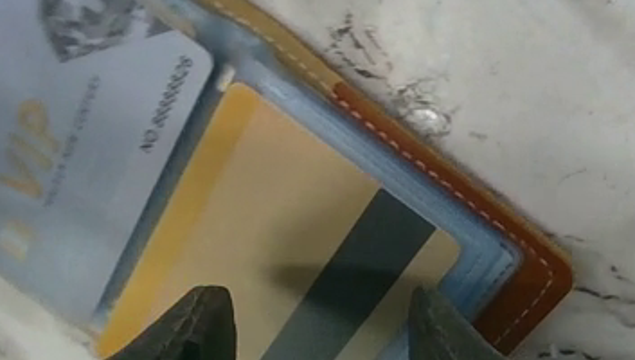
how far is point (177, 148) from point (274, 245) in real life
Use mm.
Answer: approximately 29 mm
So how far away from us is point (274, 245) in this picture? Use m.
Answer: approximately 0.161 m
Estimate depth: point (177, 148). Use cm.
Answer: approximately 16.5 cm
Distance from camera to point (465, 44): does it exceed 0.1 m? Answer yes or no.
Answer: yes
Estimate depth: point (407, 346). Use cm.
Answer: approximately 15.8 cm
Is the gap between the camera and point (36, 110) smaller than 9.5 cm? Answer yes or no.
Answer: no
